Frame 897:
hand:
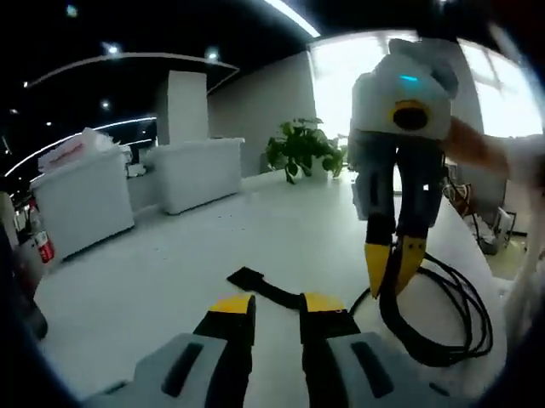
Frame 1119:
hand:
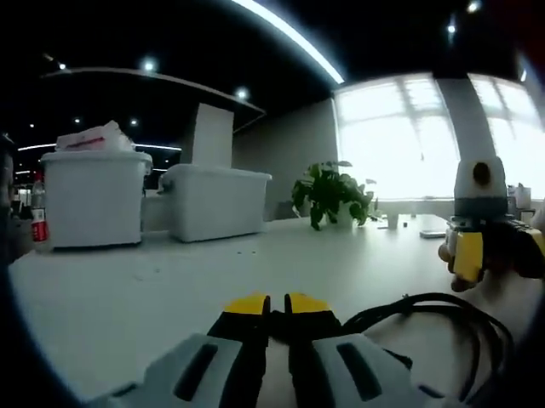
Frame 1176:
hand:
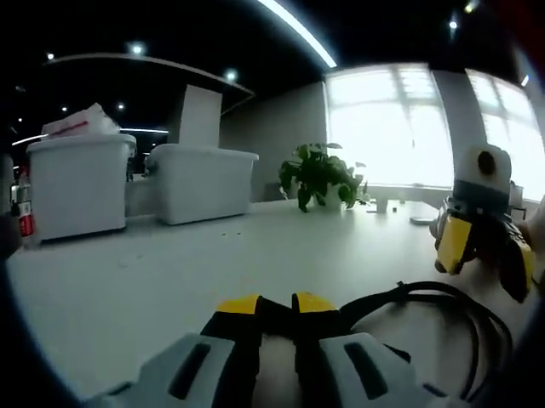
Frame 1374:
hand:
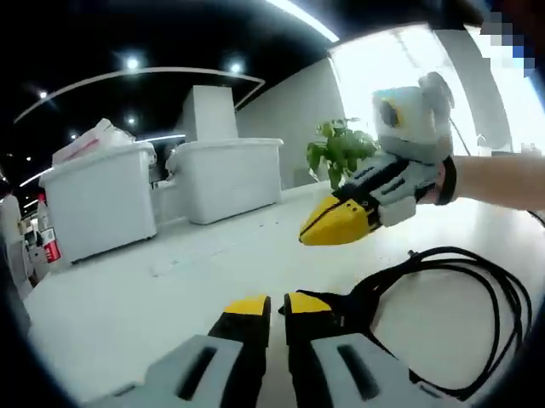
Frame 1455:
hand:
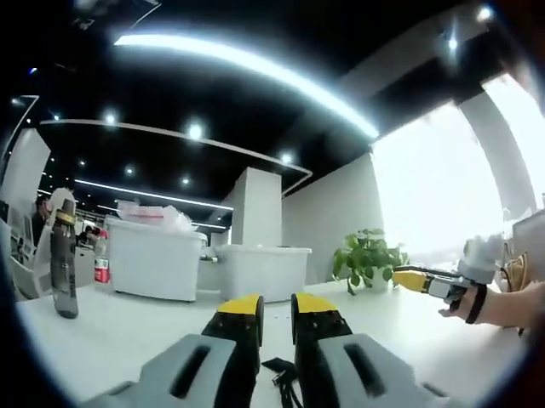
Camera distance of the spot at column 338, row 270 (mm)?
I'd say 808 millimetres.

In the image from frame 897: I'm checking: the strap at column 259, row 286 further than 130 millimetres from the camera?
yes

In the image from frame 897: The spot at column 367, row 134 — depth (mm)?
Approximately 125 millimetres.

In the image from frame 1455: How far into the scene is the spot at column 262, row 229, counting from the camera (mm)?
The depth is 3038 millimetres.

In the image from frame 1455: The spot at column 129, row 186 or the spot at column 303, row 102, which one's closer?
Closer: the spot at column 303, row 102

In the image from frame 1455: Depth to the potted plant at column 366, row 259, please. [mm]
The potted plant at column 366, row 259 sits about 737 millimetres away.

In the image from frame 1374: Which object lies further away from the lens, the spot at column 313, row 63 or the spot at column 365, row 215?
That would be the spot at column 313, row 63.

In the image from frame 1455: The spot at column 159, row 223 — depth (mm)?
561 millimetres, roughly.

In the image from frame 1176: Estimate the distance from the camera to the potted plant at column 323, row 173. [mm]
Approximately 775 millimetres.

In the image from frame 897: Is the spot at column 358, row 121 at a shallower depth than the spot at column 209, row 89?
yes

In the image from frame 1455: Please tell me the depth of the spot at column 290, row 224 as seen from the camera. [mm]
Roughly 4322 millimetres from the viewpoint.

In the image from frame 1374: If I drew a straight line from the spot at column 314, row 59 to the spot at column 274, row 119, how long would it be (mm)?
They're about 1408 millimetres apart.

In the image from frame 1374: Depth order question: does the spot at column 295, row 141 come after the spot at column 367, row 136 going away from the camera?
yes

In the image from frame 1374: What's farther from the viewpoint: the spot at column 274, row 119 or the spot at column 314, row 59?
Farther: the spot at column 274, row 119

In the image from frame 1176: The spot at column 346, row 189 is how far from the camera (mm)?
About 745 millimetres from the camera.

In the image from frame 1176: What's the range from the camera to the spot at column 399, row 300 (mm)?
Close to 124 millimetres.

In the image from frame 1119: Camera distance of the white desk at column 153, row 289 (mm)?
190 millimetres from the camera.

